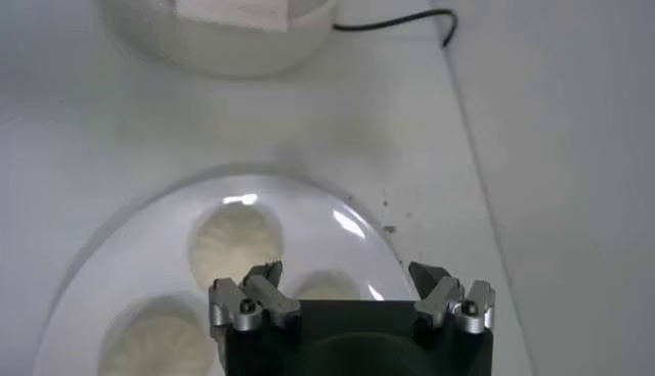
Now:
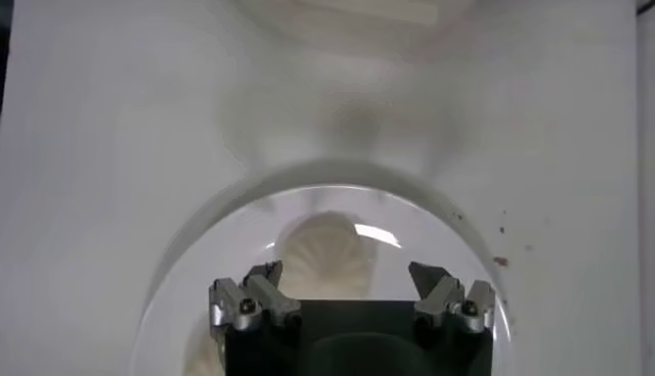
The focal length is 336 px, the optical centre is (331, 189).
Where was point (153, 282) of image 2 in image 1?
[66, 281]
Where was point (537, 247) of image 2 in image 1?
[416, 215]
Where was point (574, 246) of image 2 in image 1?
[443, 212]
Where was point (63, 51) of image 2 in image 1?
out of view
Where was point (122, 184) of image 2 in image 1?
[32, 189]
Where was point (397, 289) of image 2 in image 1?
[307, 260]
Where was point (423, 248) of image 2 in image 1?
[324, 223]
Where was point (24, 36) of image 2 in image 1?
out of view
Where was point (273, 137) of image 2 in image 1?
[185, 141]
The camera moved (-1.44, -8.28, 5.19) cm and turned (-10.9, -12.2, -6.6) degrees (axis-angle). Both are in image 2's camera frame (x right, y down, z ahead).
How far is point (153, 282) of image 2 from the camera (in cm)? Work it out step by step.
In image 1: (66, 281)
Lens distortion: small
With the camera's turn undone = (66, 281) rotated by (10.9, 12.2, 6.6) degrees = (167, 185)
Shift in y = 185 - 282 = -97 px
Pixels from centre = 185 - 189 = -4 px
Depth = (focal length × move down - pixels from centre × move ahead) / shift = (336 × (-8.28) - (-4) × 5.19) / (-97) = (-2782.08 - (-20.76)) / (-97) = -2761.32 / (-97) = 28.5 cm
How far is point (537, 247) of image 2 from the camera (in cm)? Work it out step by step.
In image 1: (416, 215)
Lens distortion: small
With the camera's turn undone = (416, 215) rotated by (10.9, 12.2, 6.6) degrees = (498, 165)
Shift in y = 165 - 247 = -82 px
Pixels from centre = 165 - 189 = -24 px
Depth = (focal length × move down - pixels from centre × move ahead) / shift = (336 × (-8.28) - (-24) × 5.19) / (-82) = (-2782.08 - (-124.56)) / (-82) = -2657.52 / (-82) = 32.4 cm
